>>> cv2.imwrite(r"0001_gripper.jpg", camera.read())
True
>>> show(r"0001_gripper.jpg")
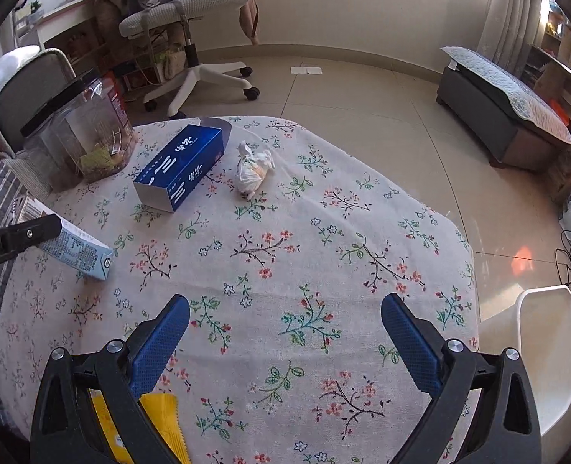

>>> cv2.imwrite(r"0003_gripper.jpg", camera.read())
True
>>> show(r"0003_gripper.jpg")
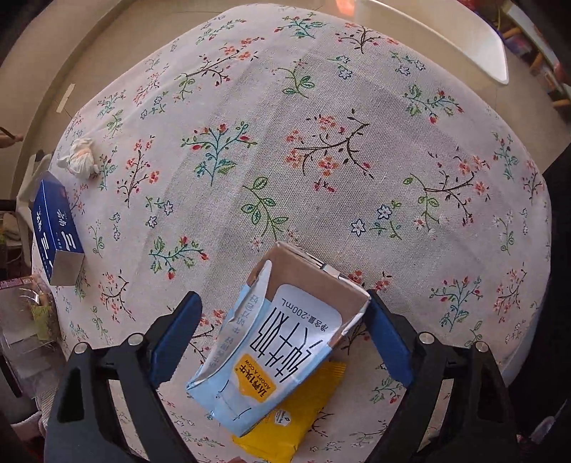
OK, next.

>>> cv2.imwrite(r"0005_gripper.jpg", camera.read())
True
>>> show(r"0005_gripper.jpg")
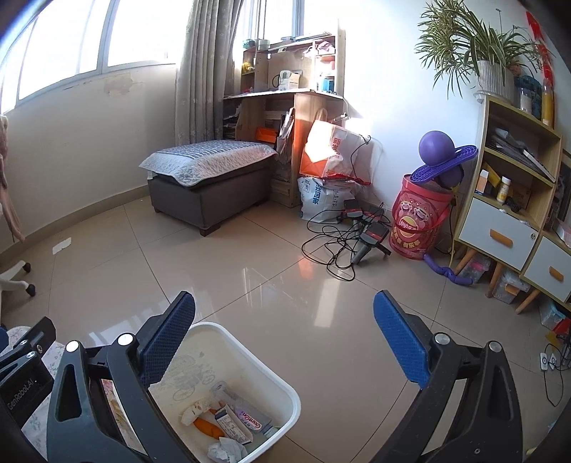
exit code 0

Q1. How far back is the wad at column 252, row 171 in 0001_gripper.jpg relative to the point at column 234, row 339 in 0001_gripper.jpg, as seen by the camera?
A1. around 6.6 centimetres

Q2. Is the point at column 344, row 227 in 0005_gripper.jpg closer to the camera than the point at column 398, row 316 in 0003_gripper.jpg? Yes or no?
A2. no

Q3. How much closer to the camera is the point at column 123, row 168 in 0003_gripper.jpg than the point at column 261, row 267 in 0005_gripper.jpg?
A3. 70.5 centimetres

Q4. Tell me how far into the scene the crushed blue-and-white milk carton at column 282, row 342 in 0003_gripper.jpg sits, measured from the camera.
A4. around 9.4 centimetres

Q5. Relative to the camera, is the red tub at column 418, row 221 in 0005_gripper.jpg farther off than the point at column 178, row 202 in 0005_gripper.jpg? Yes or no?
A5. no

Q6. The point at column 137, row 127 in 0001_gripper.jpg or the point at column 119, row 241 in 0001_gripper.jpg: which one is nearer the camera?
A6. the point at column 119, row 241 in 0001_gripper.jpg

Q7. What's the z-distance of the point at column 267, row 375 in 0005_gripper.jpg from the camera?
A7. around 25.4 centimetres

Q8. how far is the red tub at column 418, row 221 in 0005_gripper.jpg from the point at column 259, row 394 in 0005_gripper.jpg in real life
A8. around 86.7 centimetres

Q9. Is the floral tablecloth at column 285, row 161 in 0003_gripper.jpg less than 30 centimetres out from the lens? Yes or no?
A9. yes

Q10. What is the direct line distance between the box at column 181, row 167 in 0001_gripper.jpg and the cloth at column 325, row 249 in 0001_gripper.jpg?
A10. around 16.1 centimetres

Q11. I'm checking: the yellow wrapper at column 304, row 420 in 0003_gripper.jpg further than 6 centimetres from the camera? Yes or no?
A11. yes

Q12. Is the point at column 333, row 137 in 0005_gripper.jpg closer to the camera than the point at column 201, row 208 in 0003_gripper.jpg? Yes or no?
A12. no

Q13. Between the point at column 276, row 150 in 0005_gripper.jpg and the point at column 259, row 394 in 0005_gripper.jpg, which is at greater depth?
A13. the point at column 276, row 150 in 0005_gripper.jpg

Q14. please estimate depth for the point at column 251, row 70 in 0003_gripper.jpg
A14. around 12.4 centimetres

